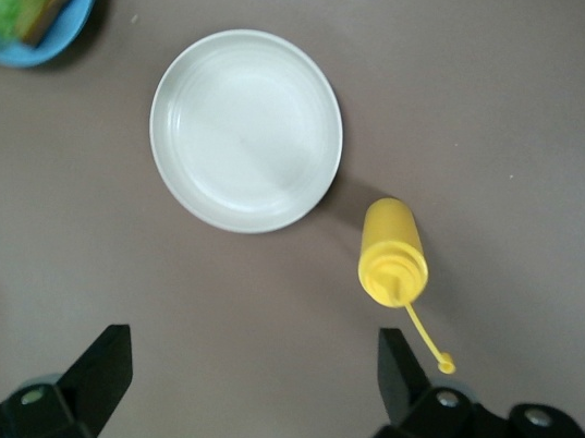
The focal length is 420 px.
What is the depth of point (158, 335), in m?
0.520
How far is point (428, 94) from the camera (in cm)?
39.1
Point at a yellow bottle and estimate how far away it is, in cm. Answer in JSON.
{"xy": [392, 247], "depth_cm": 29.3}
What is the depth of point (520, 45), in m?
0.366
